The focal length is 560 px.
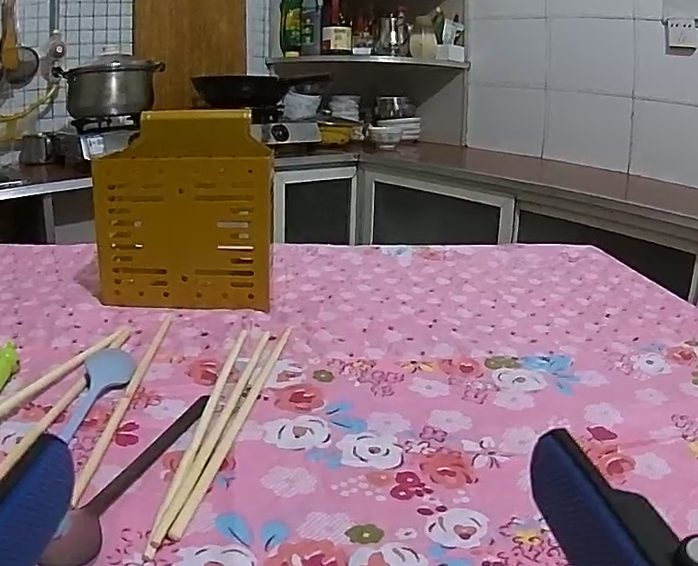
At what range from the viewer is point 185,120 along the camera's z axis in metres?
0.482

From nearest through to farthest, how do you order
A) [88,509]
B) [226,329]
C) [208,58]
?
[88,509] < [226,329] < [208,58]

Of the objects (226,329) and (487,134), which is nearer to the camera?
(226,329)

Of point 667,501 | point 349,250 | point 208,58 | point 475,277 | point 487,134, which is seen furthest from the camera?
point 487,134

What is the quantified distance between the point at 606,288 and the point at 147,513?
0.507 metres

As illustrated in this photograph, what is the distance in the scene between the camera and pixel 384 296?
19.89 inches

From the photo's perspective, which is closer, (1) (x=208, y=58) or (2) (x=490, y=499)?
(2) (x=490, y=499)

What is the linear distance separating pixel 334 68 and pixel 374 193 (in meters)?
0.748

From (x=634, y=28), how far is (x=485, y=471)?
5.378 ft

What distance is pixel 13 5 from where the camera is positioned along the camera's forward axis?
127.9 cm

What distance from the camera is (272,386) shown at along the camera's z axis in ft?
1.133

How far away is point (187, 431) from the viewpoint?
292 millimetres

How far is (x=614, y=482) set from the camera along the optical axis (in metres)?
0.257

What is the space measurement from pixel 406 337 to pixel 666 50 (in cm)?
148.4

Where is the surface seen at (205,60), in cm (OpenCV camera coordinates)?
(-48.8, -77.6, 177.7)

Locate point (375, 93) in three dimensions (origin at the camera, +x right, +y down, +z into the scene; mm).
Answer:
(113, -755, 2125)

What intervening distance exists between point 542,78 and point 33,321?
1741mm

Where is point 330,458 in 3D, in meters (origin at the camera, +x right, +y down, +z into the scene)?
(-0.008, 0.091, 0.279)

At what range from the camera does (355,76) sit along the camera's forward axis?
209.7 centimetres

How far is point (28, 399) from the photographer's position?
29.7 cm

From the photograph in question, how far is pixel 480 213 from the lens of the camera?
1.335m

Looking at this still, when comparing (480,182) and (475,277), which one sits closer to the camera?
(475,277)

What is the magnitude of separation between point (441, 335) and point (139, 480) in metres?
0.255
